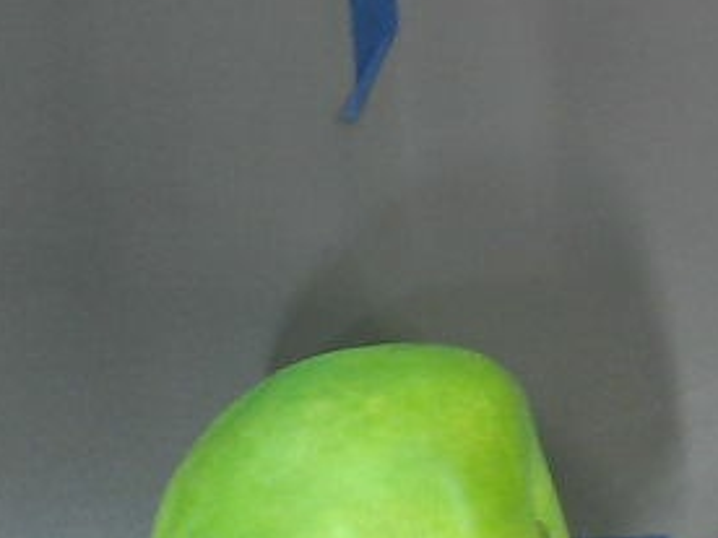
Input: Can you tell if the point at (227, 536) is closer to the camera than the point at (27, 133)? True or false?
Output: True.
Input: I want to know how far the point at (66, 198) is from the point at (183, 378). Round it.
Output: 0.05 meters.
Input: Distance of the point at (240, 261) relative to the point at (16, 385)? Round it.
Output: 0.06 meters.
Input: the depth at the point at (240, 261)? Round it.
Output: 0.26 meters.
